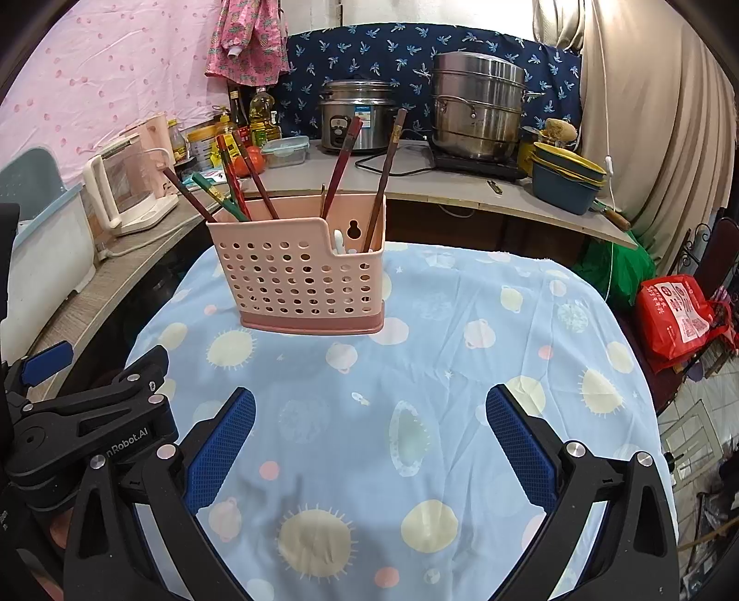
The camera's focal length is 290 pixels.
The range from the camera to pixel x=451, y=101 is 0.587 m.
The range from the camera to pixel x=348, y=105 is 0.695 m.
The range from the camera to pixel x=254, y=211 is 0.297 m.
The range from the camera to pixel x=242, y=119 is 0.803 m.
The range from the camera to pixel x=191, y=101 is 0.686 m.
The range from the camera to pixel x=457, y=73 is 0.524 m.
